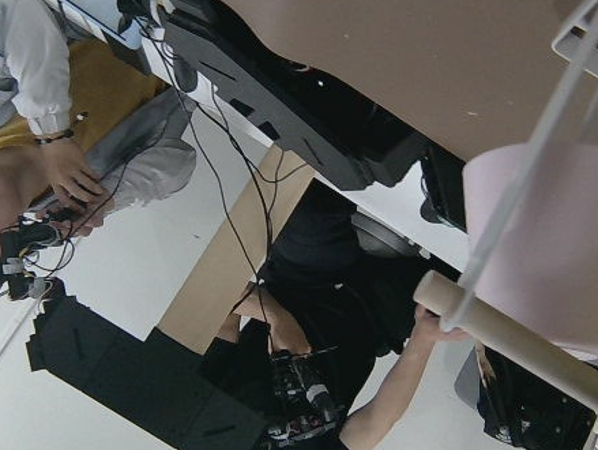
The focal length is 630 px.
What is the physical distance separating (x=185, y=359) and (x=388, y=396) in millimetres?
651

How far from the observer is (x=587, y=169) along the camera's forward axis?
262 millimetres

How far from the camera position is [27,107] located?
4.064 ft

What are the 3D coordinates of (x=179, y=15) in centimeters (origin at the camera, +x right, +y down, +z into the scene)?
(-10.5, -18.3, 55.9)

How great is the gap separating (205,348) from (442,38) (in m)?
0.801

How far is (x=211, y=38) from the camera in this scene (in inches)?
21.55

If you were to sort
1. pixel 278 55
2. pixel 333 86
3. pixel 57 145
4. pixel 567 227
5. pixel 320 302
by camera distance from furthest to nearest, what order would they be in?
pixel 320 302 → pixel 57 145 → pixel 333 86 → pixel 278 55 → pixel 567 227

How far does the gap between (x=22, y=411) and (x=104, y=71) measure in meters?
1.461

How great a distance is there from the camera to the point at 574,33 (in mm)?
330

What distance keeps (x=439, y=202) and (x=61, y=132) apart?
3.196ft

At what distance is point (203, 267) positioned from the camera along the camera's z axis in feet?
3.588

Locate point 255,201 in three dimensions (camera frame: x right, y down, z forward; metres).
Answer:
(-0.076, -0.041, 1.104)

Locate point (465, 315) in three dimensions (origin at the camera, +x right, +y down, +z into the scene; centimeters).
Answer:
(5.9, 3.2, 22.6)

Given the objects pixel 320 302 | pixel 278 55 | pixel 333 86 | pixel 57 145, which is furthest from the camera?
pixel 320 302

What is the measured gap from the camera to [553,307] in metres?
0.257

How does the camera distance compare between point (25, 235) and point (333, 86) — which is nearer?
point (333, 86)

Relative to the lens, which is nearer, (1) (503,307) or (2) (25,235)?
(1) (503,307)

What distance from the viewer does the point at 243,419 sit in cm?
107.8

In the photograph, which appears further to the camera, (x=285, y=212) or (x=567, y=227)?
(x=285, y=212)

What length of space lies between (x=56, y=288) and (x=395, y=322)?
858 millimetres

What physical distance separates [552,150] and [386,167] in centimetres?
31.7

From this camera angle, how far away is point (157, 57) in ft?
3.537

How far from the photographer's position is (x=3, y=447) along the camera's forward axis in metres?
2.250
